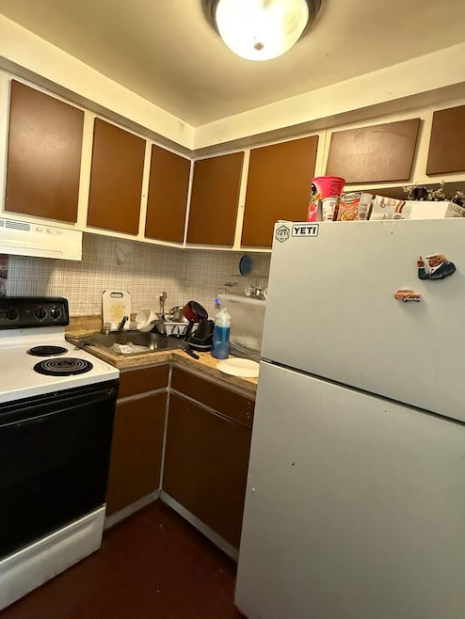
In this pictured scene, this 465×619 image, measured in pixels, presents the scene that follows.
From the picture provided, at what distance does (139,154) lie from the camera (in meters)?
1.68

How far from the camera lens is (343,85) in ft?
4.52

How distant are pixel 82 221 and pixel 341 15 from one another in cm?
133

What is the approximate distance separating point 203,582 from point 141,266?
173 cm

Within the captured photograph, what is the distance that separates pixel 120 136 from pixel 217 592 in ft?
7.19

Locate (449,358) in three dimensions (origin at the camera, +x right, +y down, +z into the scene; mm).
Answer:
(514, 114, 810)

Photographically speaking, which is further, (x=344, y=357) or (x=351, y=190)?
(x=351, y=190)

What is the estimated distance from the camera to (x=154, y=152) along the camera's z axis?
69.2 inches

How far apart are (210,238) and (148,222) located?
0.38 metres

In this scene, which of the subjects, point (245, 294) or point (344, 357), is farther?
point (245, 294)

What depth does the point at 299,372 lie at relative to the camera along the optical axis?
42.6 inches

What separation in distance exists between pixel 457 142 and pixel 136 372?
5.34 ft

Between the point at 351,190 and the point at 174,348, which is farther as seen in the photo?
the point at 174,348

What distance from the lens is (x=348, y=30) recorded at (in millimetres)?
1106

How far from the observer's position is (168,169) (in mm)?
1845

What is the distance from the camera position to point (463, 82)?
1.11 m

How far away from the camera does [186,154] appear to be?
1953 millimetres

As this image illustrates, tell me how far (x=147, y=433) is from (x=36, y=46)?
1829 millimetres

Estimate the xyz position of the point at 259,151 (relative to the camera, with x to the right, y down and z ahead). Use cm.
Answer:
(14, -87, 169)

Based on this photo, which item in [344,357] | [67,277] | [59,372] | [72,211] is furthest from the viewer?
[67,277]

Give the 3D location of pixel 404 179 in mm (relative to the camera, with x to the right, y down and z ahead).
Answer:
(684, -530, 1298)

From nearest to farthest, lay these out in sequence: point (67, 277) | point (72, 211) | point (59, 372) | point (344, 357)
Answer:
point (344, 357) → point (59, 372) → point (72, 211) → point (67, 277)

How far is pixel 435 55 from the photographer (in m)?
1.17
